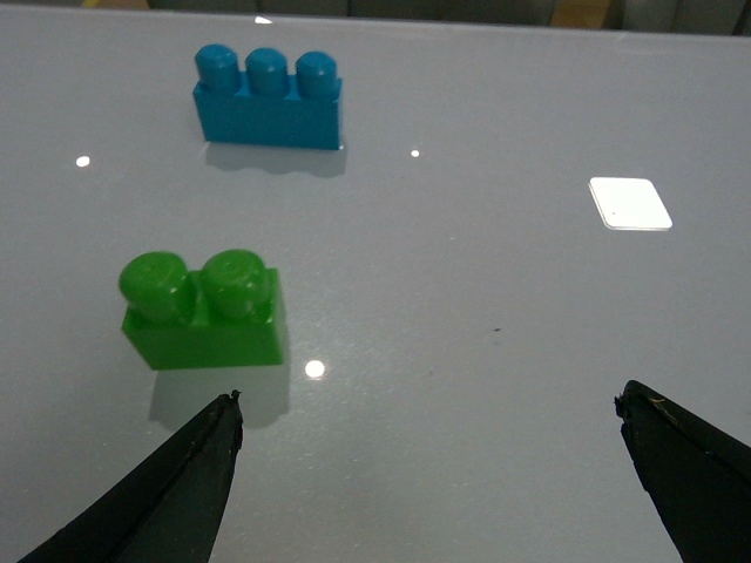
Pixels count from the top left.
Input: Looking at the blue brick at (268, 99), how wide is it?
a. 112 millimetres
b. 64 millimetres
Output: b. 64 millimetres
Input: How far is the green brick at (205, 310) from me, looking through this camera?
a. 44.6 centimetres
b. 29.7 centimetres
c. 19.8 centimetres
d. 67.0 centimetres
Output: c. 19.8 centimetres
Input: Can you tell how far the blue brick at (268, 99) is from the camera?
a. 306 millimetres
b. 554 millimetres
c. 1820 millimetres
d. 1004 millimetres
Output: a. 306 millimetres
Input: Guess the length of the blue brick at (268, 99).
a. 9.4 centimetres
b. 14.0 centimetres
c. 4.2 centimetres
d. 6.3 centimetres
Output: a. 9.4 centimetres
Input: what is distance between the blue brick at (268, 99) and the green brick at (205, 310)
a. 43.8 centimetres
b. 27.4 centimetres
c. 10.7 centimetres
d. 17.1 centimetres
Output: d. 17.1 centimetres
